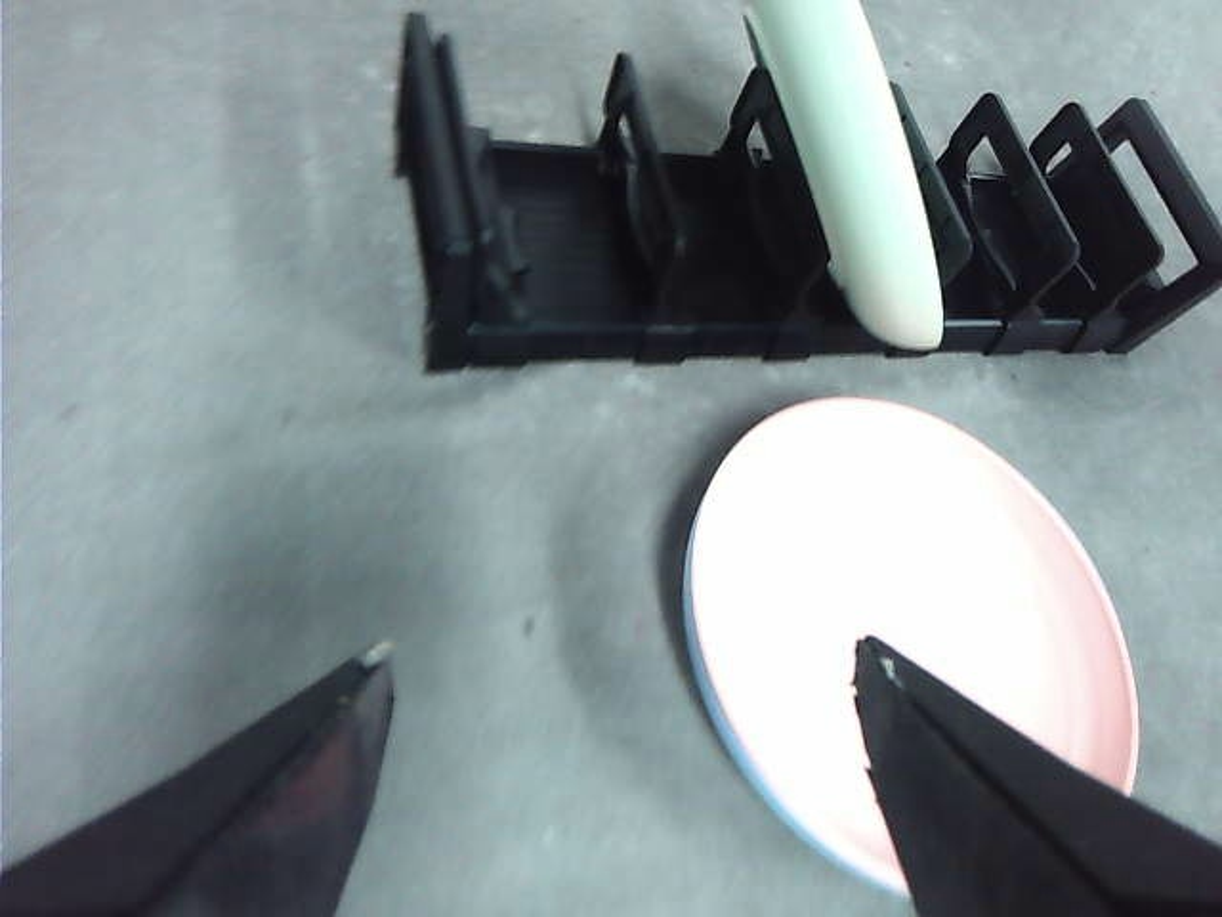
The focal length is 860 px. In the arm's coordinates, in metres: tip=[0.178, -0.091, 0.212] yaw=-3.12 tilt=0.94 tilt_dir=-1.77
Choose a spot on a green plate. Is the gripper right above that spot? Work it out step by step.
Green plate: pixel (848, 165)
Where the gripper would land: (463, 854)
Gap right in the image ≈ 0.092 m
Gap up in the image ≈ 0.197 m
Image right, in the arm's axes = (cos(yaw), sin(yaw)) = (cos(-3.12), sin(-3.12)) = (-1.000, -0.022)
Image up, in the arm's axes = (-sin(yaw), cos(yaw)) = (0.022, -1.000)
Move = gap right × image right + gap up × image up = 0.092 × (-1.000, -0.022) + 0.197 × (0.022, -1.000) = (-0.088, -0.199) m
Target = tip + move = (0.178, -0.091) + (-0.088, -0.199) = (0.090, -0.290) m
Length of the move = √((-0.088)² + (-0.199)²) = 0.218 m
Lined up (within 0.02 m)? 0.218 ≥ 0.02, so no
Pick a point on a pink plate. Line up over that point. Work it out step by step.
Pink plate: pixel (917, 612)
Where the gripper would land: (463, 854)
Gap right in the image ≈ 0.185 m
Gap up in the image ≈ 0.101 m
Image right, in the arm's axes = (cos(yaw), sin(yaw)) = (cos(-3.12), sin(-3.12)) = (-1.000, -0.022)
Image up, in the arm's axes = (-sin(yaw), cos(yaw)) = (0.022, -1.000)
Move = gap right × image right + gap up × image up = 0.185 × (-1.000, -0.022) + 0.101 × (0.022, -1.000) = (-0.183, -0.105) m
Target = tip + move = (0.178, -0.091) + (-0.183, -0.105) = (-0.005, -0.196) m
Length of the move = √((-0.183)² + (-0.105)²) = 0.211 m
Lined up already (within 0.02 m)? 0.211 ≥ 0.02, so no
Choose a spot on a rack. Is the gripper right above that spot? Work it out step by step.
Rack: pixel (764, 249)
Where the gripper would land: (463, 854)
Gap right in the image ≈ 0.112 m
Gap up in the image ≈ 0.258 m
Image right, in the arm's axes = (cos(yaw), sin(yaw)) = (cos(-3.12), sin(-3.12)) = (-1.000, -0.022)
Image up, in the arm's axes = (-sin(yaw), cos(yaw)) = (0.022, -1.000)
Move = gap right × image right + gap up × image up = 0.112 × (-1.000, -0.022) + 0.258 × (0.022, -1.000) = (-0.106, -0.260) m
Target = tip + move = (0.178, -0.091) + (-0.106, -0.260) = (0.072, -0.351) m
Length of the move = √((-0.106)² + (-0.260)²) = 0.281 m
Lined up (within 0.02 m)? 0.281 ≥ 0.02, so no
